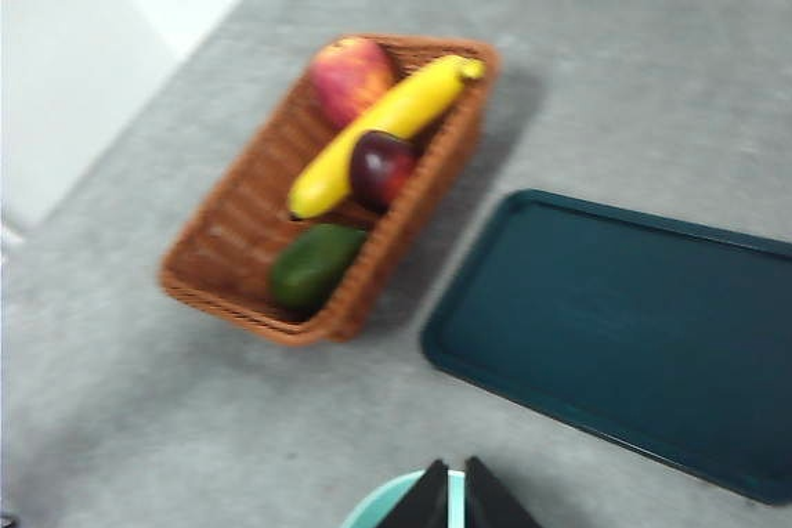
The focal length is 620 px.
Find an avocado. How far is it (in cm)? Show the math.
Position in the image: (314, 266)
Edges: (281, 309), (338, 226)
Span in the image = √((338 - 281)² + (309 - 226)²) = 101 px
Actual span ≈ 7.7 cm
Depth = focal length · actual span / span in the image = 620 · 7.7 / 101 = 47.3 cm
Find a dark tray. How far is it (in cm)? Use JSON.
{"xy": [664, 336], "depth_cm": 40.1}
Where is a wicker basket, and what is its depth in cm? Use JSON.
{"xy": [235, 235], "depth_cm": 54.3}
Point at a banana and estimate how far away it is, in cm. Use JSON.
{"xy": [376, 122], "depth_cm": 50.3}
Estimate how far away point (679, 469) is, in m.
0.362
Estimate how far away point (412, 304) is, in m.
0.485
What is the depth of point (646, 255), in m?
0.434
